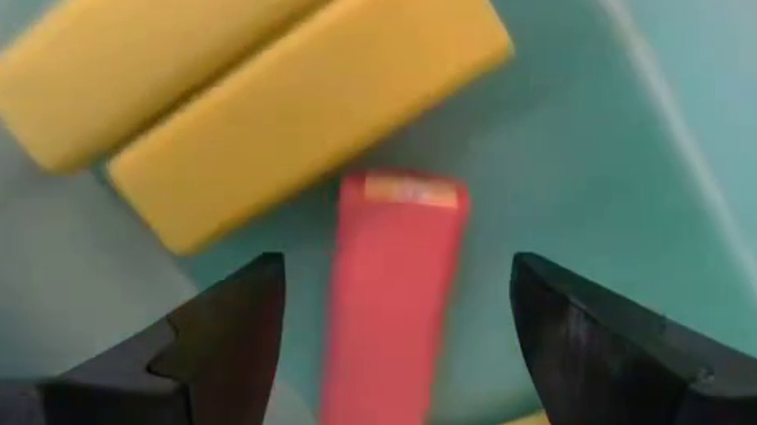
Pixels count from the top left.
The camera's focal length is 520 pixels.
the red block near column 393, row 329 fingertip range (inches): 0.4
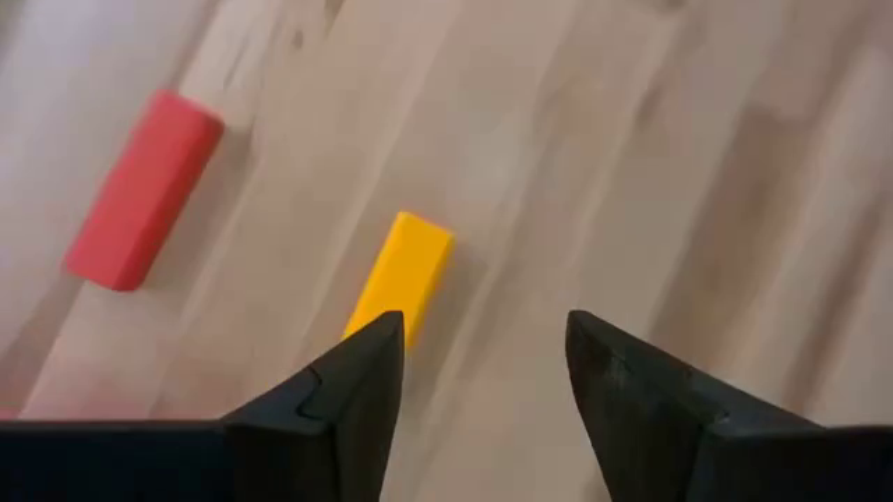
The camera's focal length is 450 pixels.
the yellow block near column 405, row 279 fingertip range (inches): 2.5
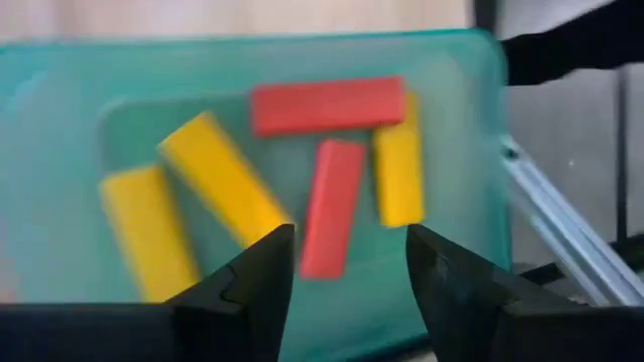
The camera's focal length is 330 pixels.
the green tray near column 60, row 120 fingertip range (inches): 5.9
